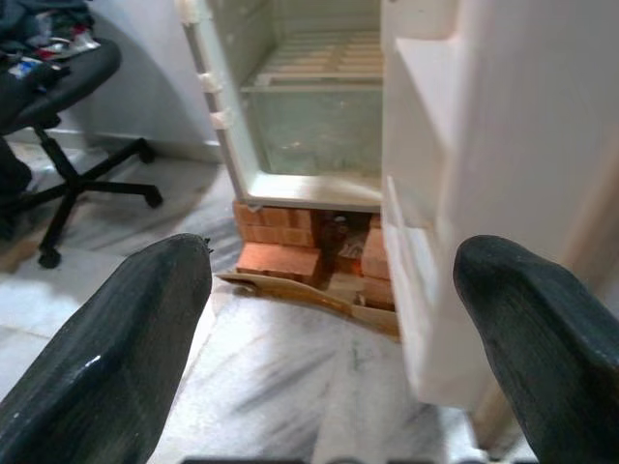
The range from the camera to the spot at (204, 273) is 9.7 centimetres.
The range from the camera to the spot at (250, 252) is 103.2 centimetres.
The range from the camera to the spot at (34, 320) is 104.0 centimetres.
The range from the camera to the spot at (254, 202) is 92.9 centimetres.
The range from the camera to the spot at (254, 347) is 90.5 centimetres.
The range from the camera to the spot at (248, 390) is 84.1 centimetres.
